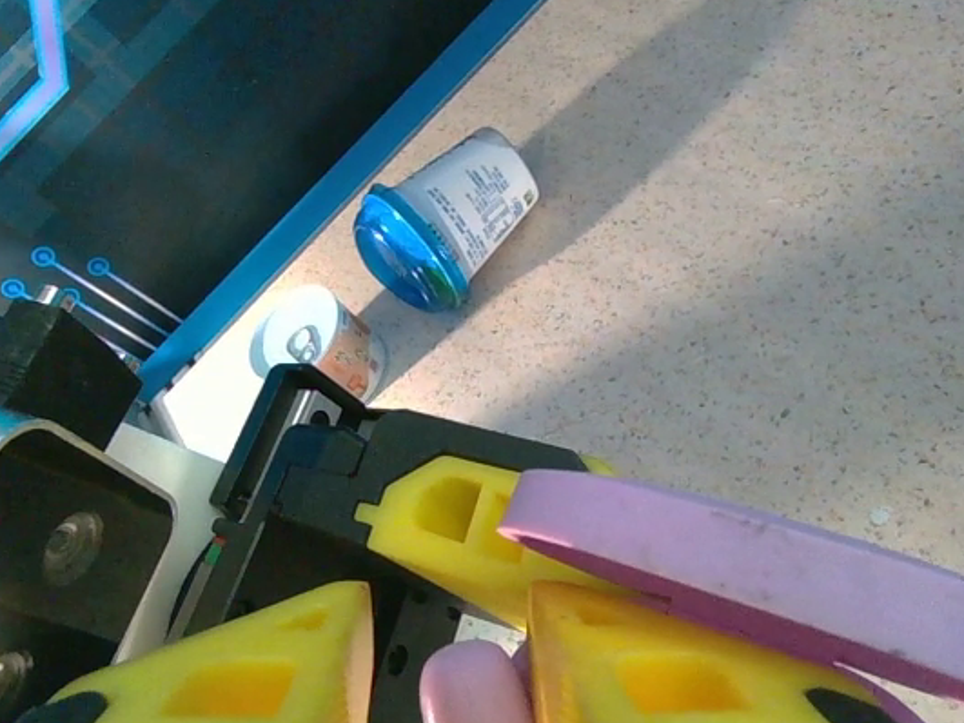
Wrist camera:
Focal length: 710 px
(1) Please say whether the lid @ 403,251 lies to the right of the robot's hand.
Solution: No
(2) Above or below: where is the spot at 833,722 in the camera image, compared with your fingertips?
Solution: Below
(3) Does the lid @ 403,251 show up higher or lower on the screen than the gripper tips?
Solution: Higher
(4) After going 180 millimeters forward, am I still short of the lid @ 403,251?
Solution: Yes
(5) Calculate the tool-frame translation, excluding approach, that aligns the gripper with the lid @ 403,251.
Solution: Left: 27 millimeters, then down: 72 millimeters
